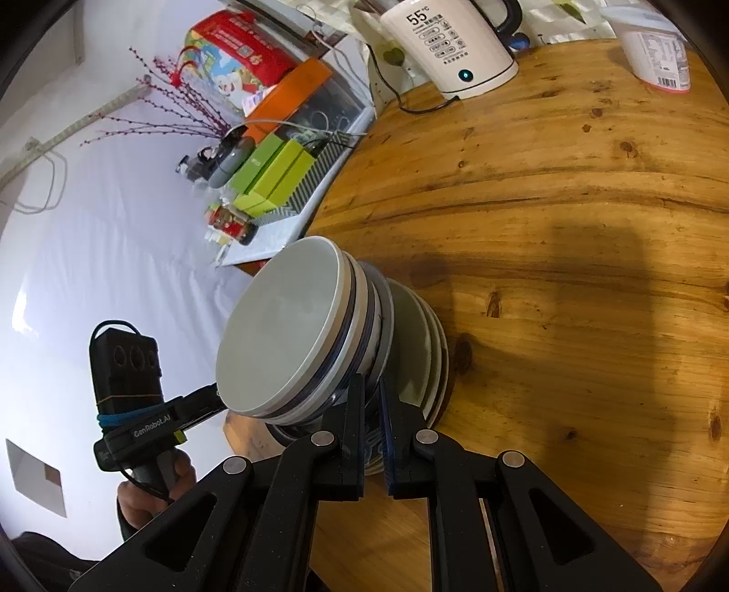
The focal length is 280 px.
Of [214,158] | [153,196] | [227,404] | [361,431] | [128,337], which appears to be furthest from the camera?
[153,196]

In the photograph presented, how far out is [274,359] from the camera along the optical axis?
165mm

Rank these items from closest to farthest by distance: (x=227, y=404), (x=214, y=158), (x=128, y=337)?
(x=227, y=404) < (x=128, y=337) < (x=214, y=158)

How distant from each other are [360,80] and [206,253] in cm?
86.7

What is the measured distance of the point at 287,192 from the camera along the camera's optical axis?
53.6 cm

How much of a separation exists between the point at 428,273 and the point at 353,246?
0.126m

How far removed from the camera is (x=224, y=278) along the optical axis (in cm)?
107.5

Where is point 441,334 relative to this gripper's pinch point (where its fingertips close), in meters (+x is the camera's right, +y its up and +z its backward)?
(0.047, 0.021, -0.042)

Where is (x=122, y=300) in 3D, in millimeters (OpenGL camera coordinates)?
(-942, 34, -793)

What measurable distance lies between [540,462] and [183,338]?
4.007ft

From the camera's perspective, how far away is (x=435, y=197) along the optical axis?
0.256 m

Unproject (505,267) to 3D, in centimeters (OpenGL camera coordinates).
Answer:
(9.7, 2.9, -17.4)

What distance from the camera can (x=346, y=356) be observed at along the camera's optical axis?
11.8 centimetres

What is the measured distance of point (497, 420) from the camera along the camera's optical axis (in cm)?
13.6

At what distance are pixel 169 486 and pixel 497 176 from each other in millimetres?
386

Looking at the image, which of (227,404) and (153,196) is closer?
(227,404)

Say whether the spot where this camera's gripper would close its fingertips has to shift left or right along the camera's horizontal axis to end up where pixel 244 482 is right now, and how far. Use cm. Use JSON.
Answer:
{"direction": "left", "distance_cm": 3.2}

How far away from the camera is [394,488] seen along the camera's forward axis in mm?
63

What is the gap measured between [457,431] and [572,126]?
0.919 ft

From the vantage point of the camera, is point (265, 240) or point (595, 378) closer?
point (595, 378)

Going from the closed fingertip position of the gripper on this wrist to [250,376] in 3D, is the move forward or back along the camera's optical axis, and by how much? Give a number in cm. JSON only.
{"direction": "forward", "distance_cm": 3.0}

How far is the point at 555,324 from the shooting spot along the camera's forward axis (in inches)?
5.28

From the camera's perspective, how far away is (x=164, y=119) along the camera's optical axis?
0.641 m

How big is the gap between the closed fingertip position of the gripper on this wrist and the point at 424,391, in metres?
0.036

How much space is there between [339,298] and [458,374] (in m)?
0.097

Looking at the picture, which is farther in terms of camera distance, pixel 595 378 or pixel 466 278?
pixel 466 278

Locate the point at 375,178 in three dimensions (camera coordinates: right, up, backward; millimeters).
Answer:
(16, 183, -362)
